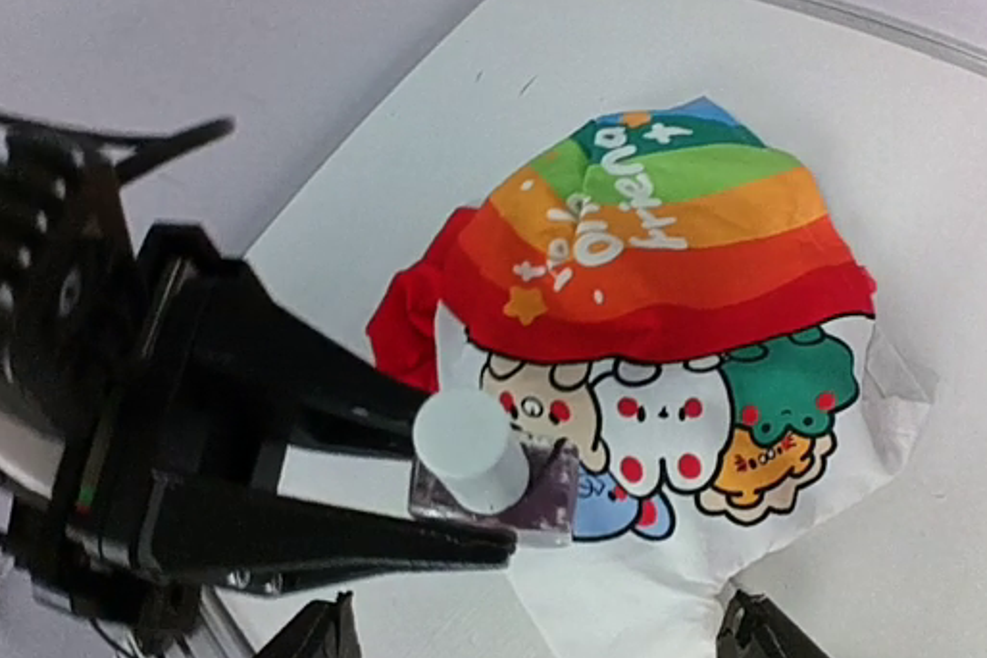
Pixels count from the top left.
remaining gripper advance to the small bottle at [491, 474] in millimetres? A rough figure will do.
30 mm

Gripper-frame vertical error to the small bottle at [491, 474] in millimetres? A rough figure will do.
up 5 mm

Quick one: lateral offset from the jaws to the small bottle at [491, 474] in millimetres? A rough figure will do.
left 11 mm

